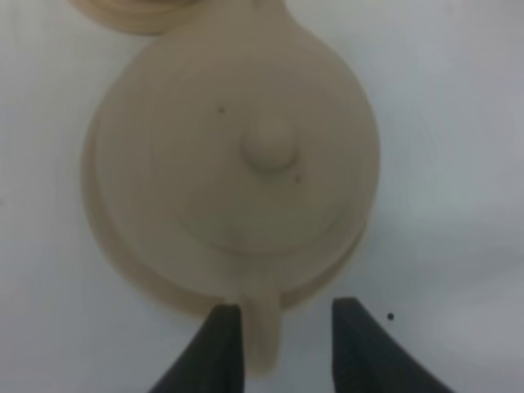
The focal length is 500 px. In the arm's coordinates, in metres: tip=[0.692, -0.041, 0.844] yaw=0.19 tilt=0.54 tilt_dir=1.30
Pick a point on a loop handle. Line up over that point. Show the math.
Loop handle: pixel (262, 327)
Spot straight below the gripper: (212, 290)
Offset right in the image ≈ 0.021 m
Offset up in the image ≈ -0.015 m
Image right, in the arm's axes = (cos(yaw), sin(yaw)) = (cos(0.19), sin(0.19)) = (0.982, 0.189)
Image up, in the arm's axes = (-sin(yaw), cos(yaw)) = (-0.189, 0.982)
Move = offset right · image right + offset up · image up = 0.021 · (0.982, 0.189) + (-0.015) · (-0.189, 0.982) = (0.023, -0.011) m
Target = tip + move = (0.692, -0.041) + (0.023, -0.011) = (0.715, -0.052) m
Length of the move = √(0.023² + (-0.011)²) = 0.025 m
Lined up to begin with (within 0.02 m)? 0.025 ≥ 0.02, so no
